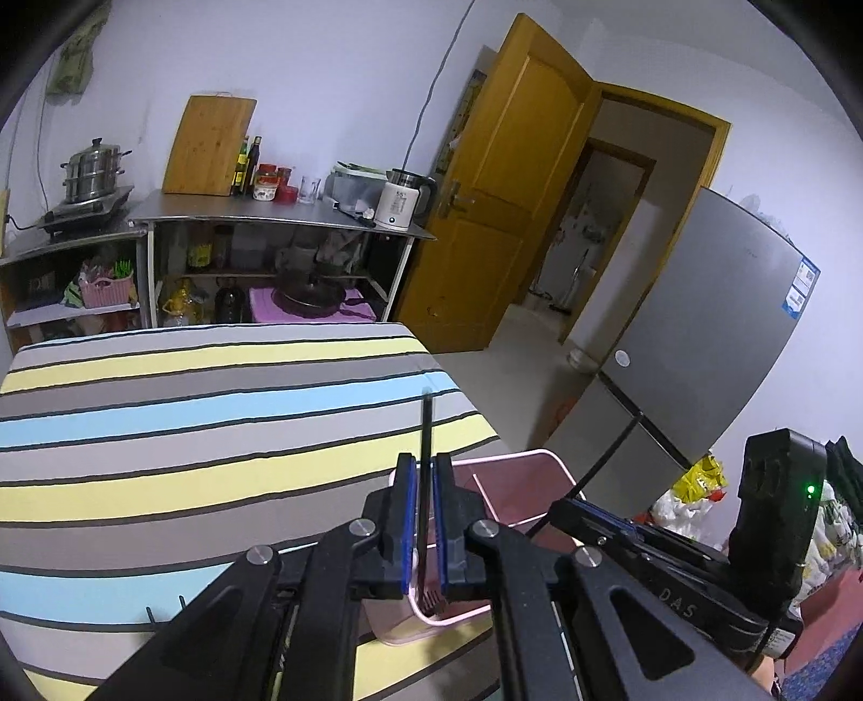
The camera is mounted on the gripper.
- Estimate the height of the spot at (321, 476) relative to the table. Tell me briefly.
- Measured up from the table, the spot at (321, 476) is at 0.000 m.
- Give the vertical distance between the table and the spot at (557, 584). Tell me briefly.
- Relative to the table, the height of the spot at (557, 584) is 0.239 m.
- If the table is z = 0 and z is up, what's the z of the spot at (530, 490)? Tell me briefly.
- Measured up from the table, the spot at (530, 490) is at 0.110 m.
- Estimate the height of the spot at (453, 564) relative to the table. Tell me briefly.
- Measured up from the table, the spot at (453, 564) is at 0.229 m.
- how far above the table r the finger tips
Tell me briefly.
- The tool tip's height over the table is 0.201 m.
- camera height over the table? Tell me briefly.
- The camera is 0.301 m above the table.
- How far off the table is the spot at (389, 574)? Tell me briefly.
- Measured up from the table, the spot at (389, 574) is at 0.224 m.
